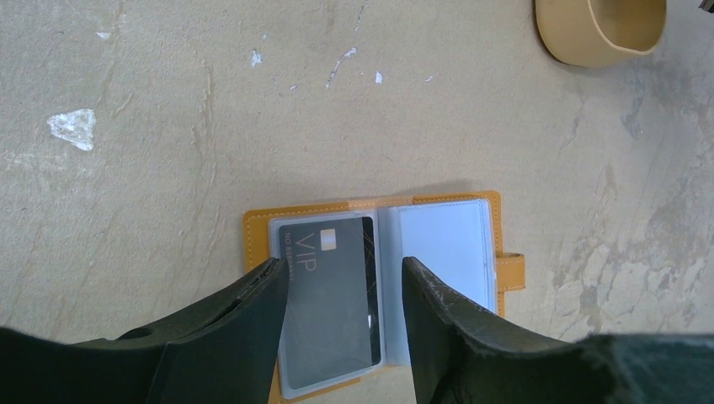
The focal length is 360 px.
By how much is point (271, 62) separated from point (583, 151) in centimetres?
26.3

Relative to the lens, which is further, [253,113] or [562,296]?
[562,296]

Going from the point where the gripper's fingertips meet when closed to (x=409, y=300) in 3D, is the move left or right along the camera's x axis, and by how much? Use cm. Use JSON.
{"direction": "right", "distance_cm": 2.4}

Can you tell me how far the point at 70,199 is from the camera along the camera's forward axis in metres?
0.15

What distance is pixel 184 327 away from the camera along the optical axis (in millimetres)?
74

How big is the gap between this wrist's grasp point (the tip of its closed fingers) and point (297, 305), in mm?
50

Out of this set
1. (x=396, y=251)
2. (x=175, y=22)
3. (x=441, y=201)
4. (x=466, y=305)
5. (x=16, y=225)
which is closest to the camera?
(x=466, y=305)

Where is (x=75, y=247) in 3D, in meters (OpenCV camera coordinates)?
(-0.121, 0.017, 0.151)

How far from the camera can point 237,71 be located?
179 mm

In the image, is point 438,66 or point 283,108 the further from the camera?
point 438,66

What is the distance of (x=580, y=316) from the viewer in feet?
1.00

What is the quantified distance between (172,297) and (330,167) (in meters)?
0.10

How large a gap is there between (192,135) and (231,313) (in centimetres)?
11.4

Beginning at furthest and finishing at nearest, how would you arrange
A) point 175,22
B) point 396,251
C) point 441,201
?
point 441,201
point 396,251
point 175,22

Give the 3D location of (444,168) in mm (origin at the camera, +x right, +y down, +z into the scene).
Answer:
(53, -24, 237)

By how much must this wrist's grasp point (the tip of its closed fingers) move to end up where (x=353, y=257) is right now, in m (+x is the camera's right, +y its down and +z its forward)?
(0.003, 0.004, 0.049)

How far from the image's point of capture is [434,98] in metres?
0.23

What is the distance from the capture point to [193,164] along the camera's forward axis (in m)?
0.17

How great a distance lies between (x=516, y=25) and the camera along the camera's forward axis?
0.26 meters

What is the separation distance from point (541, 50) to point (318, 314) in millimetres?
255

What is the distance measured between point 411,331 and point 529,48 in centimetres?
24.5

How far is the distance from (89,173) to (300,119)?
0.10 m

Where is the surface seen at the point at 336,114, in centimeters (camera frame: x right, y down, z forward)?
(-1.5, -5.1, 20.2)

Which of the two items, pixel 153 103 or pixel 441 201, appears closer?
pixel 153 103

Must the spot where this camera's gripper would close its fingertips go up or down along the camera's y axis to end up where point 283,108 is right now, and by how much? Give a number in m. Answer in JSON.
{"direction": "up", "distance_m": 0.076}

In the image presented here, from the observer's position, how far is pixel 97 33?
0.501 feet

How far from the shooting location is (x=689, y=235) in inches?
15.26
